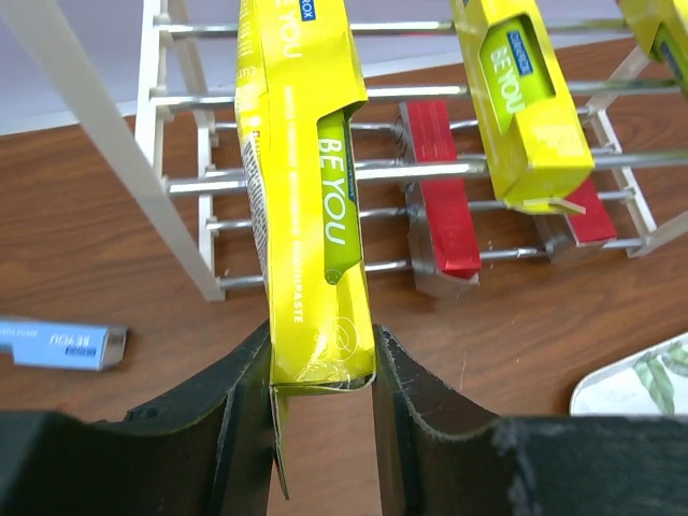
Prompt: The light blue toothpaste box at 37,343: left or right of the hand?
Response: left

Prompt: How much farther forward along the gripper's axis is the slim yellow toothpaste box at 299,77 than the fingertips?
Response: approx. 6.9 cm

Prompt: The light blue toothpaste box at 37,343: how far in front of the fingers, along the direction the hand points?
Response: approx. 8.8 cm

